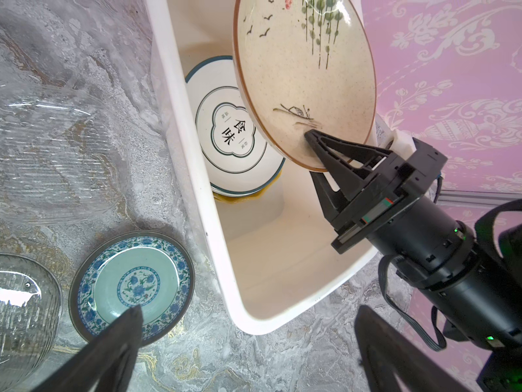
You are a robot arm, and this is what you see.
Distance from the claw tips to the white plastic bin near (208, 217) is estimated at 88 mm.
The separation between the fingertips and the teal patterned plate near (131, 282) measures 274 mm.
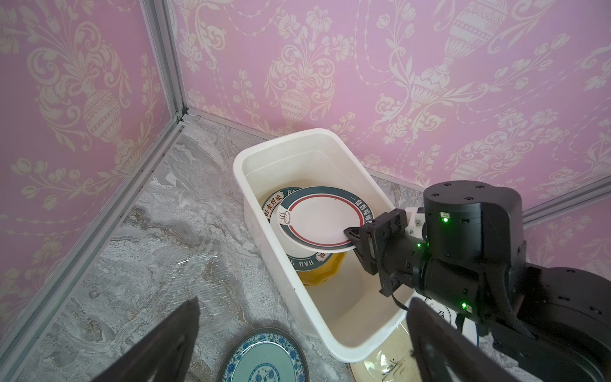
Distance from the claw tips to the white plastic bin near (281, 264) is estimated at 202 mm.
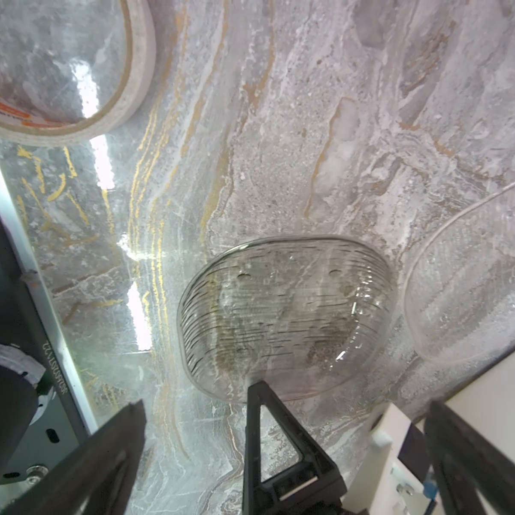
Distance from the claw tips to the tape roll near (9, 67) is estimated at 176 mm.
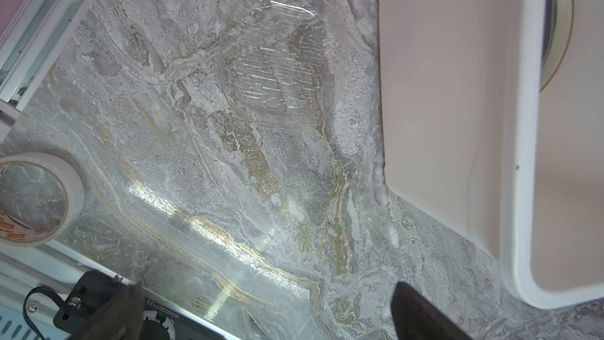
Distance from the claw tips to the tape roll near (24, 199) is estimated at 317 mm.
